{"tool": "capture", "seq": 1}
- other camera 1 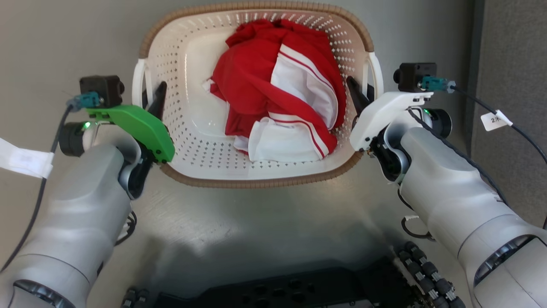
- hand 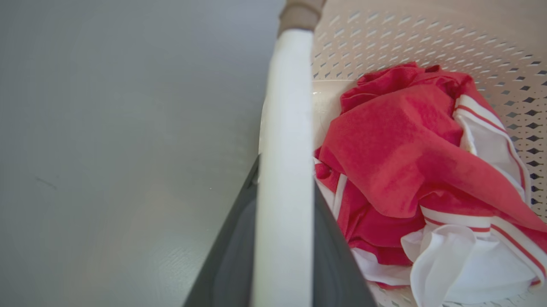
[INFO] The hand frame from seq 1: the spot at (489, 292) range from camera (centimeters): 14.2
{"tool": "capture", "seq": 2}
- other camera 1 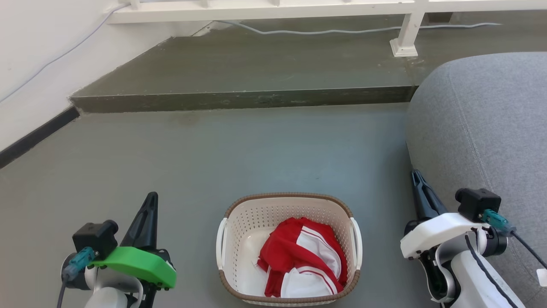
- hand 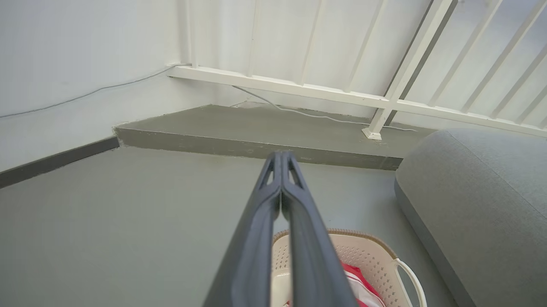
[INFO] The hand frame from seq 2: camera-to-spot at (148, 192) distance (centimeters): 59.6
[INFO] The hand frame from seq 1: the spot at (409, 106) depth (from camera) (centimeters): 14.4
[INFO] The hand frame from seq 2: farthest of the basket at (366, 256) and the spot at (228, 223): spot at (228, 223)
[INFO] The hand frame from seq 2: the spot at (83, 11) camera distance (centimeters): 46.6
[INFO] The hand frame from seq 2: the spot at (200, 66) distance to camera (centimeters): 76.0
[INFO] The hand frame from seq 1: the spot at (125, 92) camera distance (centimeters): 26.1
